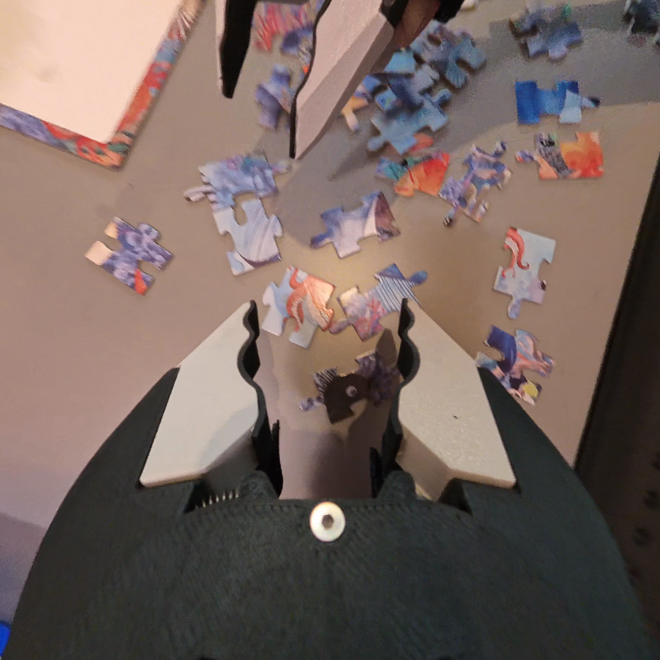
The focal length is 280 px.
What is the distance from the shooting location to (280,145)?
0.20 metres

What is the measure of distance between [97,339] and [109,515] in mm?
172

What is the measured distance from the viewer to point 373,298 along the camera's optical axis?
0.19 meters

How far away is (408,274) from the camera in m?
0.19

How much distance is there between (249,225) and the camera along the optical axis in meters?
0.19

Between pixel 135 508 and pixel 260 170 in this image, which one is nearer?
pixel 135 508

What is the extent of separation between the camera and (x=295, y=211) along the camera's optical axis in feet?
0.64

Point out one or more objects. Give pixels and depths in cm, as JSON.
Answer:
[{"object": "black fish", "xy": [352, 389], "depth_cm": 18.1}, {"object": "beige table", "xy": [70, 356], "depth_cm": 18.1}]

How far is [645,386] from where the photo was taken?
0.551 ft

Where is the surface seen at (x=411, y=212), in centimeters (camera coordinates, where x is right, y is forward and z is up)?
(5.7, 19.4, 8.2)

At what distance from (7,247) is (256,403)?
238mm

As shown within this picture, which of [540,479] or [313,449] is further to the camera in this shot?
[313,449]

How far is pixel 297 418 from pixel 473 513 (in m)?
0.14

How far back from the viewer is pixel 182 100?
200mm

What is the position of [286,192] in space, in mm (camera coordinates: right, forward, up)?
(-31, 195, 97)

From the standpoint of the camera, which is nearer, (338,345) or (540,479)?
(540,479)

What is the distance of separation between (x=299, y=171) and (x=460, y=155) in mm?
116

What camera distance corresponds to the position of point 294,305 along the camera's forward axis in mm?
187
